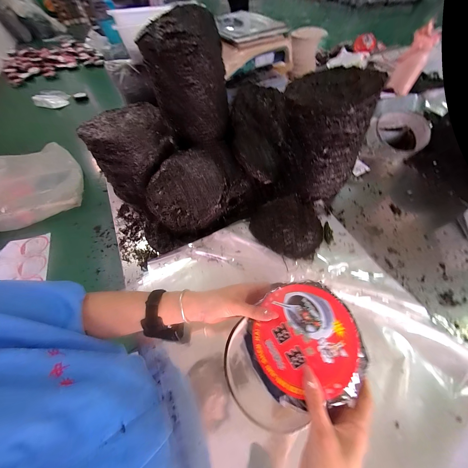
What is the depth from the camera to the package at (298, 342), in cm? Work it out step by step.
Edge pixels: (306, 281), (306, 410)
Real size across the view ~ 18.5 cm
Apparent size = 410 - 281 = 129 px
Focal length ~ 200 px
Depth = focal length * real size / apparent size = 200 * 18.5 / 129 = 28.7 cm
